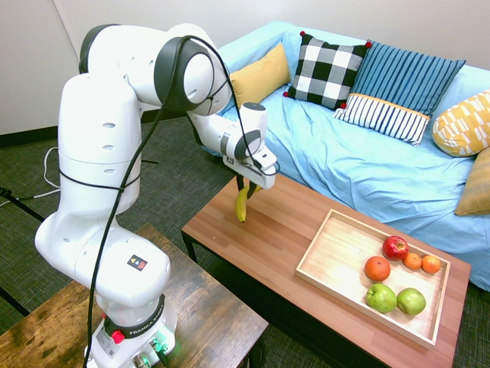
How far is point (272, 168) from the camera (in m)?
0.965
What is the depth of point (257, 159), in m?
0.938
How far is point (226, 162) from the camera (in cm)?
106.7
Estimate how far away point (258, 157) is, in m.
0.941
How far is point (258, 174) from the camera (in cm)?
98.5
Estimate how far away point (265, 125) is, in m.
0.896
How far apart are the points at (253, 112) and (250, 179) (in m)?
0.258
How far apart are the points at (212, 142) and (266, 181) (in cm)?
22.0
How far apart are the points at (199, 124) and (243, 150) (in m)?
0.133
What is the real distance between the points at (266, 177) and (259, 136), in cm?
15.4
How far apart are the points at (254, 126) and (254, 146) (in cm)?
5.7
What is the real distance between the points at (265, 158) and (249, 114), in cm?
15.5
